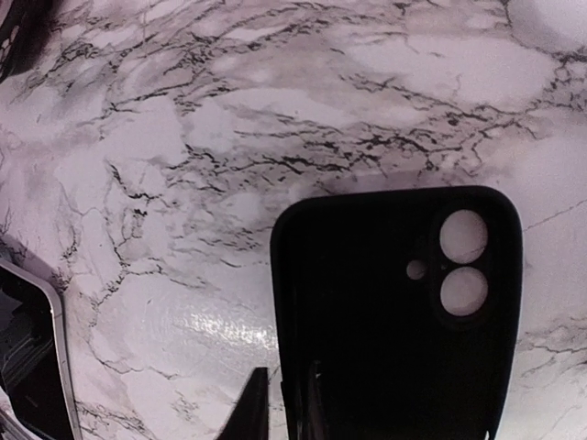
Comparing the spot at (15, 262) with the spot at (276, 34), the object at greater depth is the spot at (15, 262).
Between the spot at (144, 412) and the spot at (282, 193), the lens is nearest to the spot at (282, 193).
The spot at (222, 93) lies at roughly 10.6 centimetres from the camera.
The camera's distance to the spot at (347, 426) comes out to 9.6 centimetres.
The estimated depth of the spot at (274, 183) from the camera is 10.3 centimetres.
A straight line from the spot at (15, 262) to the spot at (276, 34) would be 20.1 centimetres long.
